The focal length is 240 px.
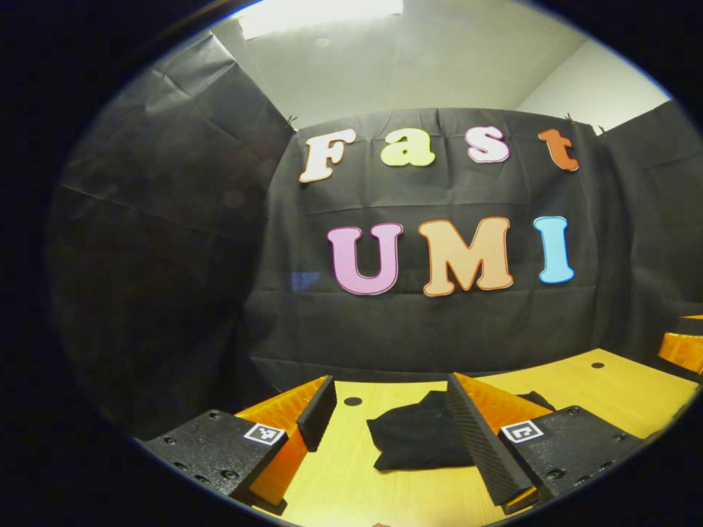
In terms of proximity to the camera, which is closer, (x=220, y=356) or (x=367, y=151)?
(x=220, y=356)

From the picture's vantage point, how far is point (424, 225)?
2.576 ft

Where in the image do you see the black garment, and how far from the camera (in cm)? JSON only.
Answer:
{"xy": [414, 438], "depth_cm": 31.7}

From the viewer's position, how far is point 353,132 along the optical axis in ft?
3.185

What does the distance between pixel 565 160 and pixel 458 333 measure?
964 millimetres

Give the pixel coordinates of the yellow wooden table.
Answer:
[603, 385]

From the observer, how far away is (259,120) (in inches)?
30.38

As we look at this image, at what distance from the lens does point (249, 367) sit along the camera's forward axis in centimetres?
85.1

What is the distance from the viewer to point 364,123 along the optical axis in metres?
0.961

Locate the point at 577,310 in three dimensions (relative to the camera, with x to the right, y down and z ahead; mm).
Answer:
(853, 211, 551)

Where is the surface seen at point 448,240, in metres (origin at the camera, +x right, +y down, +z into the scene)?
(0.334, -0.093, 0.748)

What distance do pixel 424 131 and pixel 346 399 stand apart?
1.191 metres

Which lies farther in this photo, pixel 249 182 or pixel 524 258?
pixel 249 182

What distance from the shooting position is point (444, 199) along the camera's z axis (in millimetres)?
777

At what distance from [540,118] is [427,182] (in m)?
0.772

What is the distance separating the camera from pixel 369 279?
2.757 feet

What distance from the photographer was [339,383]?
2.153 feet

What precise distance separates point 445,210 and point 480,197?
0.489ft
